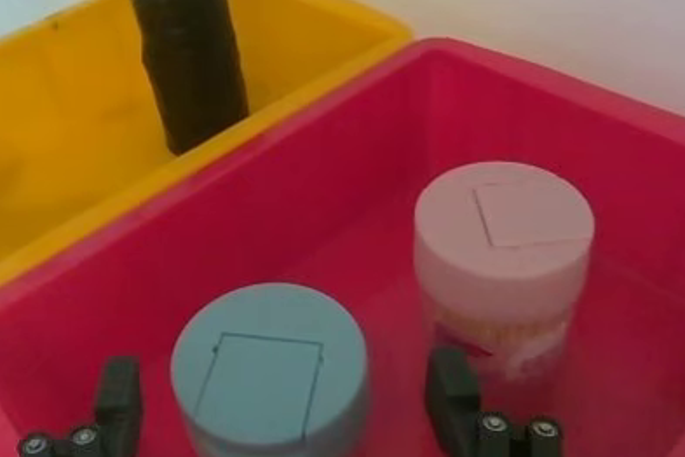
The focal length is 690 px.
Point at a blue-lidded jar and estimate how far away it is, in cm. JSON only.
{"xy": [269, 375], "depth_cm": 16.7}
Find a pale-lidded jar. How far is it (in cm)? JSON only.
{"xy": [504, 232], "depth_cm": 19.3}
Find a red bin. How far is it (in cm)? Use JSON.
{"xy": [668, 218], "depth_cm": 24.5}
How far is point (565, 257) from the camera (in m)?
0.183
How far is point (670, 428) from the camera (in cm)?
22.2
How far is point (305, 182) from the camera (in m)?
0.280
